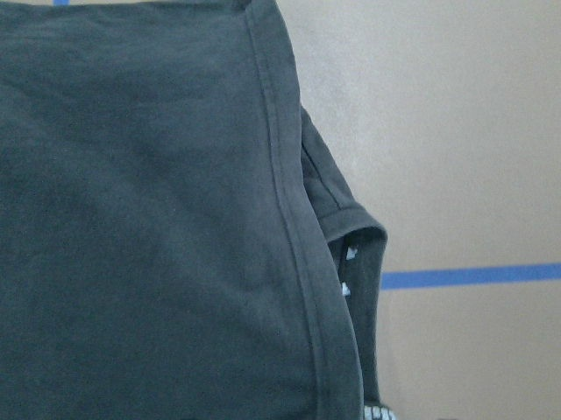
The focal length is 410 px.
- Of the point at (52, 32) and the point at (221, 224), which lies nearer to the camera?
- the point at (221, 224)
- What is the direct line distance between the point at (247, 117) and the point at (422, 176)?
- 4.5 in
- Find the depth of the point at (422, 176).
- 10.1 in
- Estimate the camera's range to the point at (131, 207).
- 8.3 in
